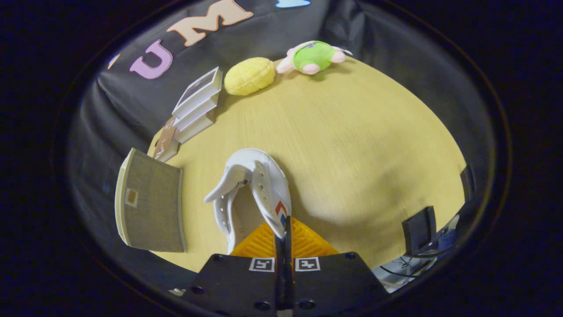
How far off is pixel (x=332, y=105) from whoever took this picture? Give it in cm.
Approximately 27.0 centimeters
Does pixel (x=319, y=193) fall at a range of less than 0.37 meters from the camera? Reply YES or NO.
YES
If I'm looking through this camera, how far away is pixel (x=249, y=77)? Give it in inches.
Approximately 12.7 inches
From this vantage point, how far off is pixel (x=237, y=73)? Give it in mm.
Approximately 317 millimeters
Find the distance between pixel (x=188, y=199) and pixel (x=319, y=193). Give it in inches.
Approximately 12.3 inches
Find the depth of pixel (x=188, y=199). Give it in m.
Approximately 0.297 meters
